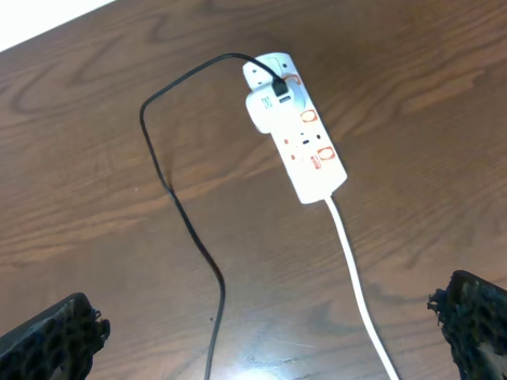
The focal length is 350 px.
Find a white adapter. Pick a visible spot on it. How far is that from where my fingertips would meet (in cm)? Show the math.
Where the fingertips would meet: pixel (256, 312), depth ≈ 9.5 cm
White adapter: pixel (285, 117), depth ≈ 43.6 cm
Forward = object depth − fingertip depth = 43.6 − 9.5 = 34.1 cm
Right of the fingertips ≈ 3.6 cm
Down from the fingertips ≈ -11.8 cm
Total distance = √(forward² + right² + down²) = √(34.1² + 3.6² + (-11.8)²) = 36.3 cm
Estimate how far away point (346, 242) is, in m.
0.437
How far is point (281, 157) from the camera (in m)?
0.450
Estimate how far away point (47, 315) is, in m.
0.078
